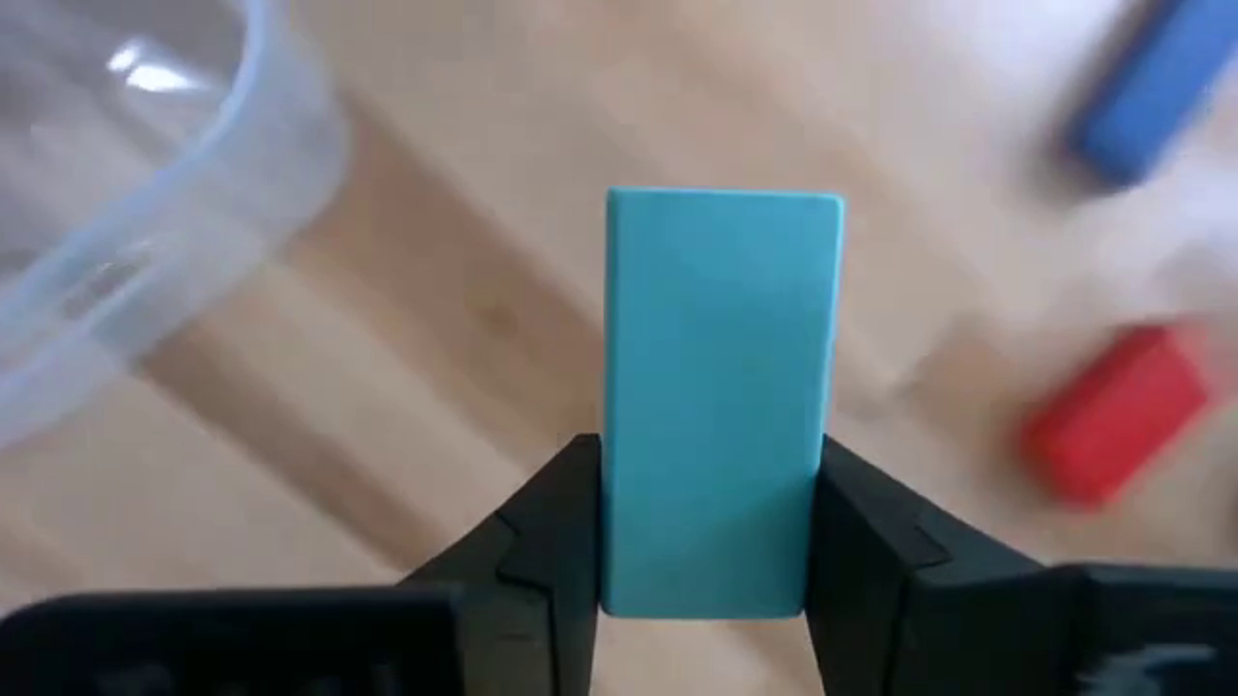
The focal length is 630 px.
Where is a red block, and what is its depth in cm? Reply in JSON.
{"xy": [1136, 397], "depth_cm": 18.8}
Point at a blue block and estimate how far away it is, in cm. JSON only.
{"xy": [724, 258], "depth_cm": 7.9}
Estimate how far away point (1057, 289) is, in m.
0.198
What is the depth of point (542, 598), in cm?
6.3
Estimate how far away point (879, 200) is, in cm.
18.5
